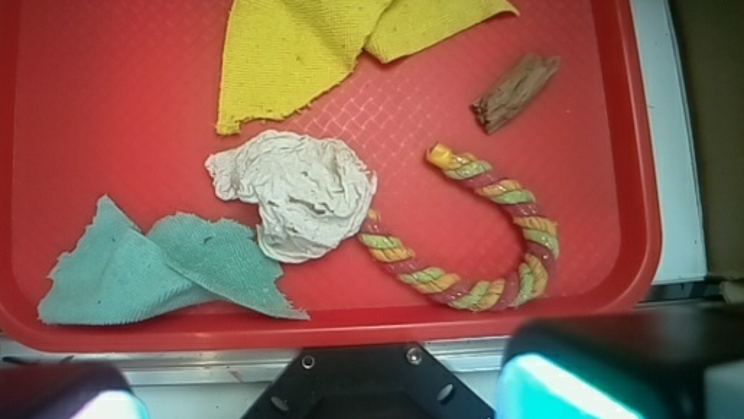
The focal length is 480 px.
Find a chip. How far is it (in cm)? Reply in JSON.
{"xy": [517, 91], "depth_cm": 29.0}
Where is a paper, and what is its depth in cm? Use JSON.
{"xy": [296, 194], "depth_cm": 25.1}
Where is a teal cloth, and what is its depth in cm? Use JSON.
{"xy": [156, 268], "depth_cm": 26.0}
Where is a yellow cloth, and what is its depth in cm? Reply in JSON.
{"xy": [324, 25], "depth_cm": 29.0}
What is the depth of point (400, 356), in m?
0.268
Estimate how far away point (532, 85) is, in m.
0.292
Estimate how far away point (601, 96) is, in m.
0.308
